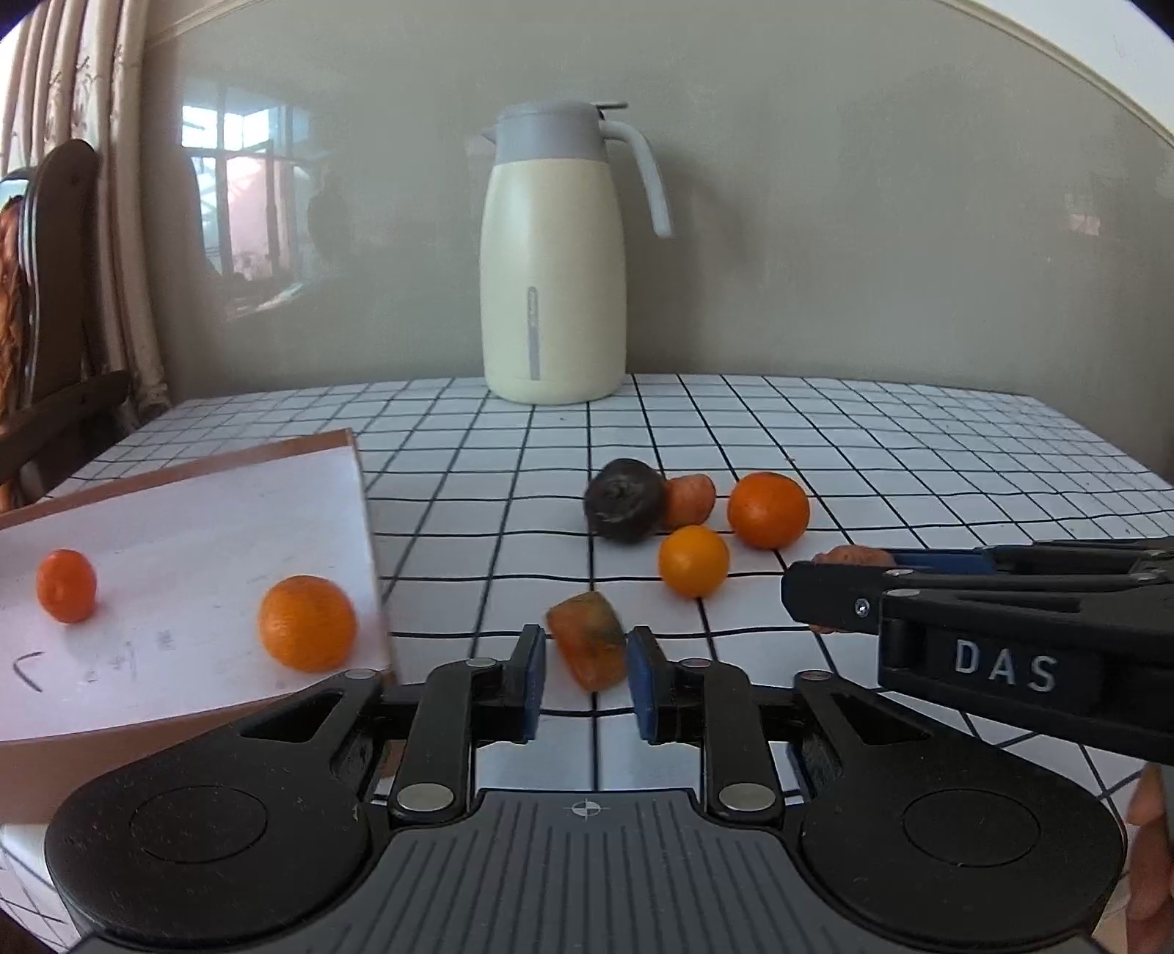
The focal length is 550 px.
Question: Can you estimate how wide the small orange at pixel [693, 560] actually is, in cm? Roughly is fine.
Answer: Probably around 3 cm.

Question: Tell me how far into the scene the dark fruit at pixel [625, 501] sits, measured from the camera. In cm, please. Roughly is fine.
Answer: The dark fruit at pixel [625, 501] sits about 27 cm away.

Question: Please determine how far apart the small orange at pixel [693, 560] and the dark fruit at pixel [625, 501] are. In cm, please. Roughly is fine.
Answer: It comes to 6 cm.

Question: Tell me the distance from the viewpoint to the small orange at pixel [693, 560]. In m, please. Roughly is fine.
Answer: Somewhere near 0.23 m.

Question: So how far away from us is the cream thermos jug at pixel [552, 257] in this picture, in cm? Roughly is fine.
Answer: Approximately 42 cm.

